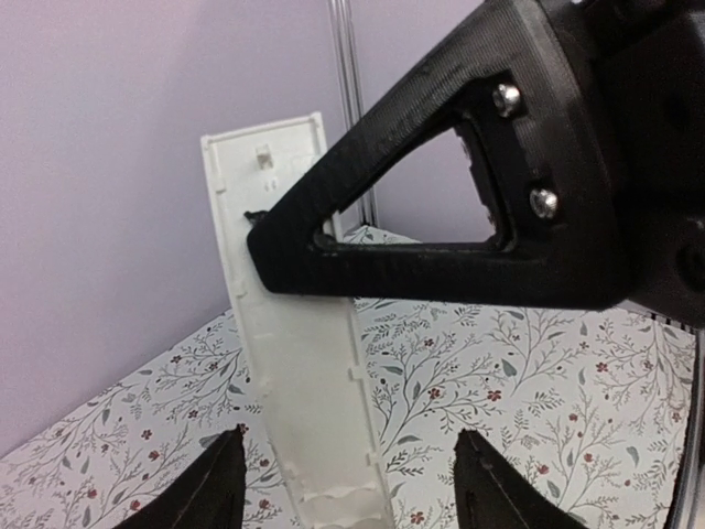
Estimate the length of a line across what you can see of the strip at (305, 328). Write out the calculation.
Actual size ≈ 2.9 cm
Opposite edges: (241, 340), (356, 320)
Size in the image = √((356 - 241)² + (340 - 320)²) = 117 px
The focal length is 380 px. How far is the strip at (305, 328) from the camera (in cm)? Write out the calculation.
Depth = focal length × actual size / size in the image = 380 × 2.9 / 117 = 9.4 cm
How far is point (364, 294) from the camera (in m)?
0.080
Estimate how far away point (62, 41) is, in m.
0.335
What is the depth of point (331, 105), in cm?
72.5
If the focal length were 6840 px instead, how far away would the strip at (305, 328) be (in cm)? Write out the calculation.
Depth = focal length × actual size / size in the image = 6840 × 2.9 / 117 = 169.5 cm
